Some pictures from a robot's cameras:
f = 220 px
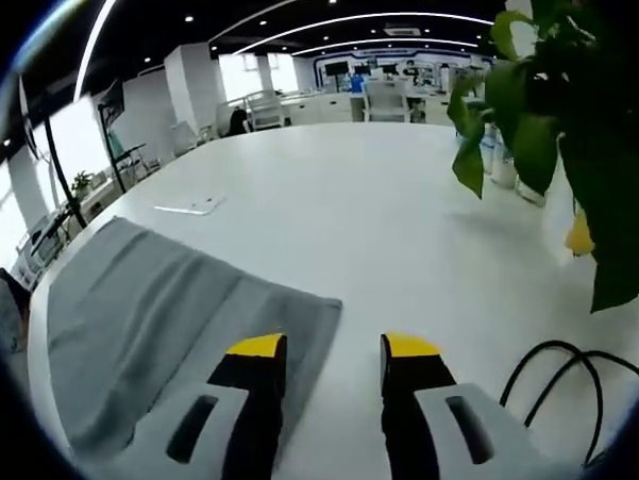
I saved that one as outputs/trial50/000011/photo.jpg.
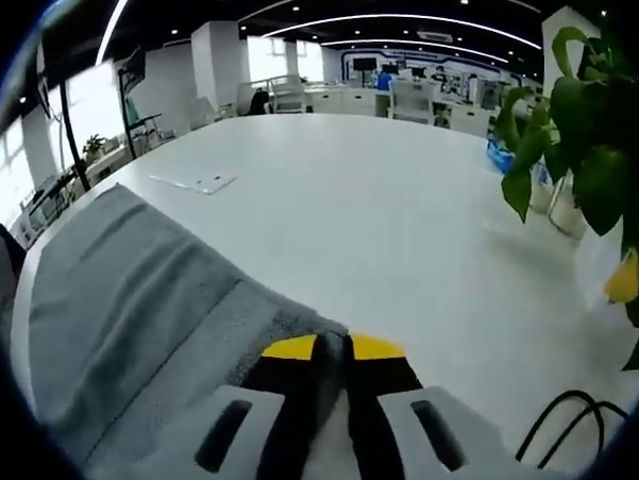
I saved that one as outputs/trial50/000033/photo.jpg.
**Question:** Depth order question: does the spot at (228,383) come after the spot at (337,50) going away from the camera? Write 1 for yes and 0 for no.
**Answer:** 0

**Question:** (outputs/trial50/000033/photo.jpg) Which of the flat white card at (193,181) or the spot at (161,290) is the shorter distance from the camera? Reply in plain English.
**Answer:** The spot at (161,290) is the nearer one.

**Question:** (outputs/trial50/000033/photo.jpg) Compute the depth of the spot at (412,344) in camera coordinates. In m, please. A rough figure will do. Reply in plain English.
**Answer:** Depth: 0.1 metres.

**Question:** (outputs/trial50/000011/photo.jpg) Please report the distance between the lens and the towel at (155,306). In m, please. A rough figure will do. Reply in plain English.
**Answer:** Around 0.2 metres.

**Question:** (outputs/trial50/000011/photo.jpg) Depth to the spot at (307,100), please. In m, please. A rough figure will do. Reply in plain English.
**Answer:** It's about 2.3 metres away.

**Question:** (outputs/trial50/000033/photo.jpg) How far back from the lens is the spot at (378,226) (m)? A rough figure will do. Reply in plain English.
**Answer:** Close to 0.2 metres.

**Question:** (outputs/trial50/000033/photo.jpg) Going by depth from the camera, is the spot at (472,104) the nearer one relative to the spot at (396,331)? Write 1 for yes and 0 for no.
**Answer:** 0

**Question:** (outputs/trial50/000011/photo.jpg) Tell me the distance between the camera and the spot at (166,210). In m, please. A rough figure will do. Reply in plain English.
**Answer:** I'd say 0.4 metres.

